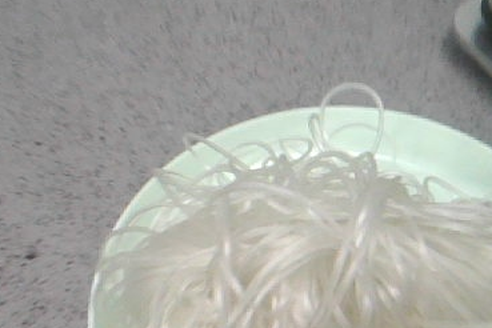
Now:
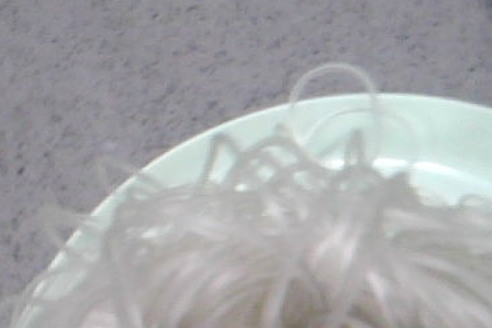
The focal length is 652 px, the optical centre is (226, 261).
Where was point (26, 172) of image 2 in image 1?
[106, 139]
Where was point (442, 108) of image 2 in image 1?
[402, 119]
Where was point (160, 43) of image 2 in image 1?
[209, 61]
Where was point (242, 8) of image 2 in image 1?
[271, 42]
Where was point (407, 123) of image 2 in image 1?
[379, 127]
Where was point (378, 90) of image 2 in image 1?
[363, 107]
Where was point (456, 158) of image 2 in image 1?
[410, 153]
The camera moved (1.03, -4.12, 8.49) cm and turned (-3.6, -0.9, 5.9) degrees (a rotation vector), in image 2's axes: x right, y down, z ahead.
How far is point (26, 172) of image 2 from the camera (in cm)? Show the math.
In image 1: (106, 139)
Lens distortion: small
With the camera's turn undone = (106, 139) rotated by (3.6, 0.9, -5.9) degrees = (101, 109)
Disparity in x = 101 - 26 = 75 px
Pixels from centre = 101 - 226 = -125 px
Depth = (focal length * move right - pixels from centre * move ahead) / disparity = (652 * 1.03 - (-125) * 8.49) / 75 = (671.56 - (-1061.25)) / 75 = 1732.81 / 75 = 23.1 cm
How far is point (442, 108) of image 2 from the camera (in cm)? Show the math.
In image 1: (402, 119)
Lens distortion: small
With the camera's turn undone = (402, 119) rotated by (3.6, 0.9, -5.9) degrees = (398, 56)
Disparity in y = 56 - 108 = -52 px
Pixels from centre = 56 - 261 = -205 px
Depth = (focal length * move down - pixels from centre * move ahead) / disparity = (652 * (-4.12) - (-205) * 8.49) / (-52) = (-2686.24 - (-1740.45)) / (-52) = -945.79 / (-52) = 18.2 cm
